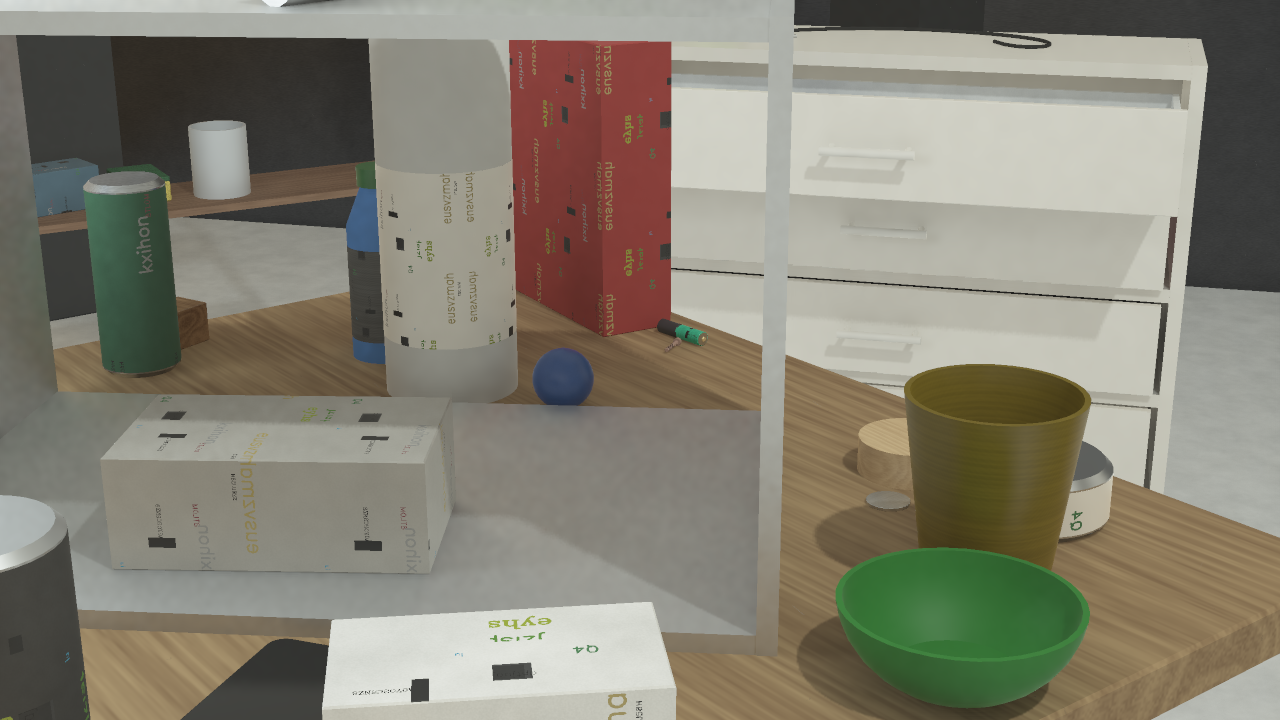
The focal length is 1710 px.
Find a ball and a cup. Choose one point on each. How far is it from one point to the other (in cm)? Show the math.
Ball: at (563, 377), depth ~ 108.5 cm
Cup: at (993, 463), depth ~ 80.5 cm
Difference across the image ~ 21.8 cm
Depth difference = 108.5 - 80.5 = 28.0 cm
Distance = sqrt(difference across the image**2 + depth difference**2) = sqrt(21.8**2 + 28.0**2) = 35.5 cm
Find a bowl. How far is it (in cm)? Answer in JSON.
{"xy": [961, 623], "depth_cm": 80.4}
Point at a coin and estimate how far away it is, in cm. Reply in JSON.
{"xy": [888, 501], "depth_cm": 96.0}
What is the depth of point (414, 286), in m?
1.09
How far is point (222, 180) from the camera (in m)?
2.22
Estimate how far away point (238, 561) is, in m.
0.85
